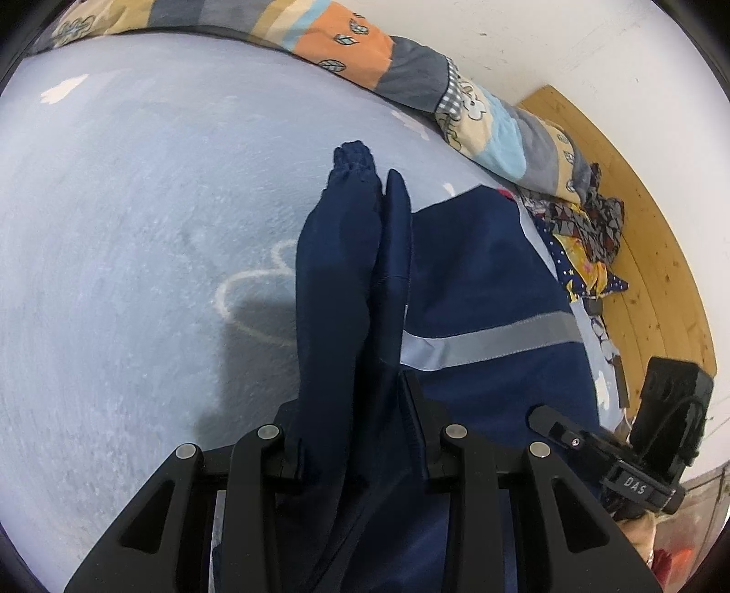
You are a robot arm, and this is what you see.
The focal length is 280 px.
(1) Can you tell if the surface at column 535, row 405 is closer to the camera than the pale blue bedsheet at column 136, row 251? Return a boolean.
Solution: False
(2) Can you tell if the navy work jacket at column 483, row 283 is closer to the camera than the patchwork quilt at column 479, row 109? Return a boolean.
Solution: True
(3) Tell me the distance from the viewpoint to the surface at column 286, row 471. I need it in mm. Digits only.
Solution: 66
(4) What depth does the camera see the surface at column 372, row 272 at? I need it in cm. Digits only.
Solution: 14.6
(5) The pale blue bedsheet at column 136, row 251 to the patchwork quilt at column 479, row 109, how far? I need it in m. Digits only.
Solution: 0.659
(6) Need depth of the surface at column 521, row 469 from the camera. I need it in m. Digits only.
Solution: 0.063
